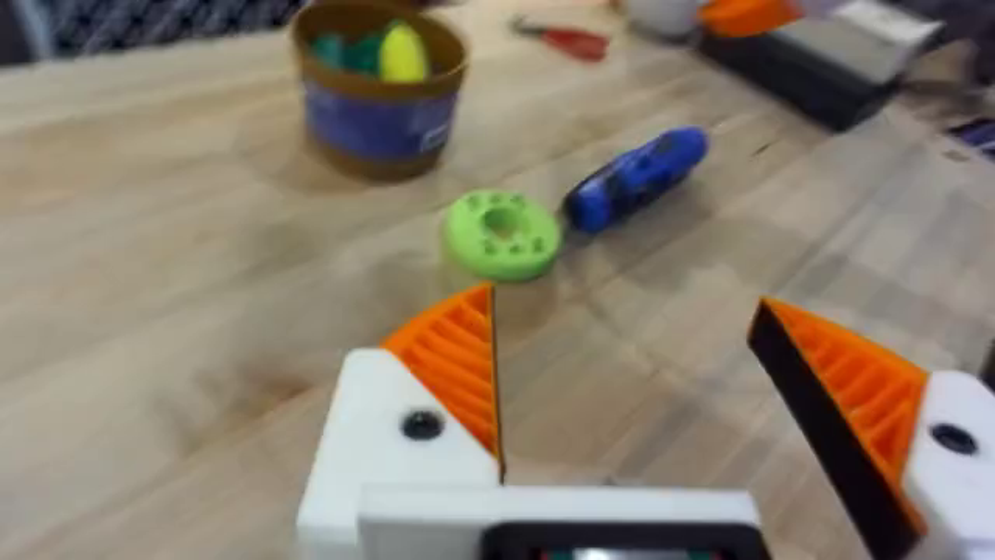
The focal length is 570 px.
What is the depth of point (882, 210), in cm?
61.2
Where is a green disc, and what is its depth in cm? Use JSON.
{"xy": [499, 231], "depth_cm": 45.4}
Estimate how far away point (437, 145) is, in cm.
46.8
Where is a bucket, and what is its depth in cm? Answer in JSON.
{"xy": [378, 123], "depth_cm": 42.3}
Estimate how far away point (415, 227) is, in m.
0.444
